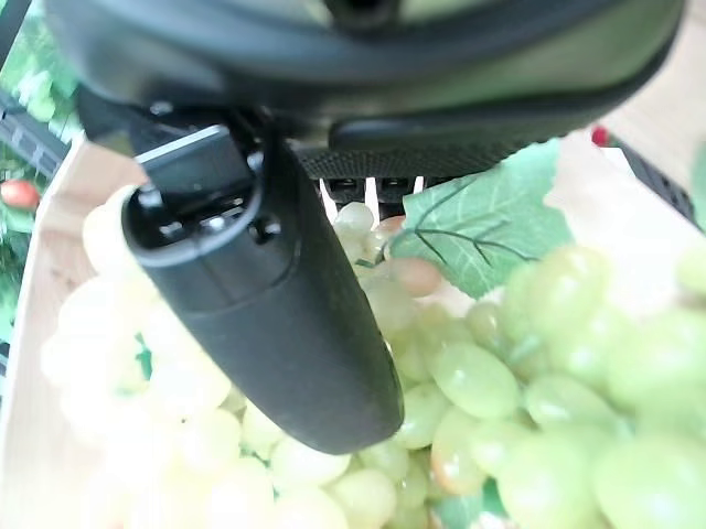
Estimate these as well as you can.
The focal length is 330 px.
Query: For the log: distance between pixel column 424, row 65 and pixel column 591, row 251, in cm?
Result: about 10.2cm
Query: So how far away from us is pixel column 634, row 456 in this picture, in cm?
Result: about 7.6cm
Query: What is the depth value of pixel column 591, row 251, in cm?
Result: about 11.2cm
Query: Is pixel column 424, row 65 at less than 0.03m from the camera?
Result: no
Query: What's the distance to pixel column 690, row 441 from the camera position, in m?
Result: about 0.071m
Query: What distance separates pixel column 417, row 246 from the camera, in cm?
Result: about 12.2cm
